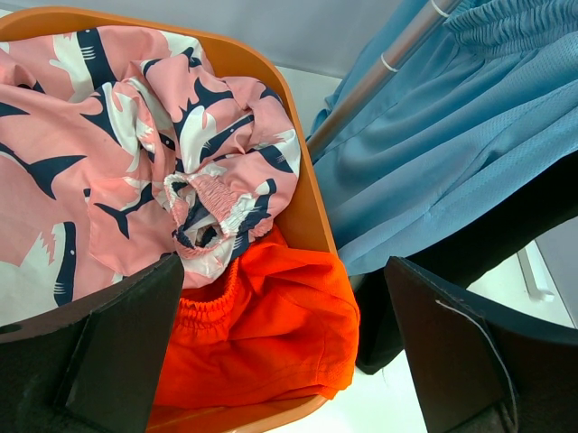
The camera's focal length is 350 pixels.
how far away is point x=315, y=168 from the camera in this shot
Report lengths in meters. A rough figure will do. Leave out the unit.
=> 0.52
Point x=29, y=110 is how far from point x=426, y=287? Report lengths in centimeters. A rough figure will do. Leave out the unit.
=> 31
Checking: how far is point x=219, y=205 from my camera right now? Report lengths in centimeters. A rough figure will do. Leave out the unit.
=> 33
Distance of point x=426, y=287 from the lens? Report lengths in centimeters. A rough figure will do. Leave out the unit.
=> 11
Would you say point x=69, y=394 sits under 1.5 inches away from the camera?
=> no
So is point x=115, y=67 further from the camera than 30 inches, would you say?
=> no
